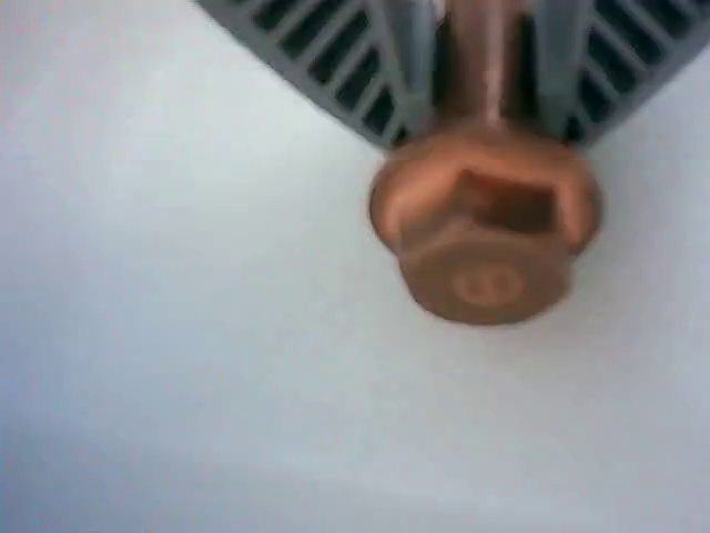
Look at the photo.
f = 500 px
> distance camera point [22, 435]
132 mm or so.
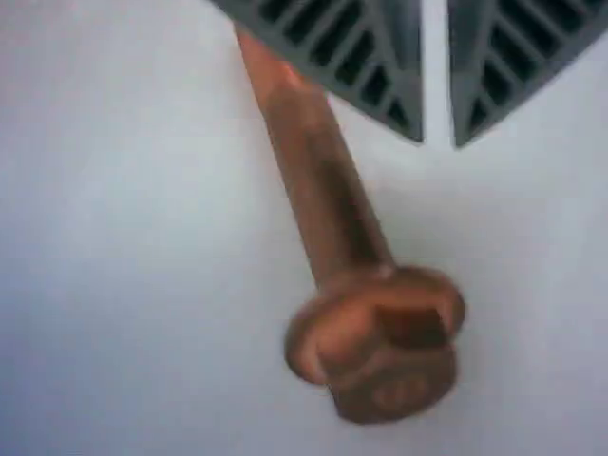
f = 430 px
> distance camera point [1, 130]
120 mm or so.
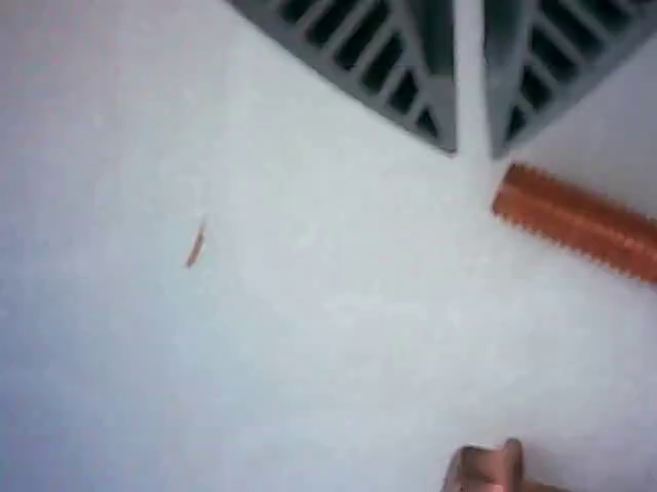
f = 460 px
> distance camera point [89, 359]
159 mm or so.
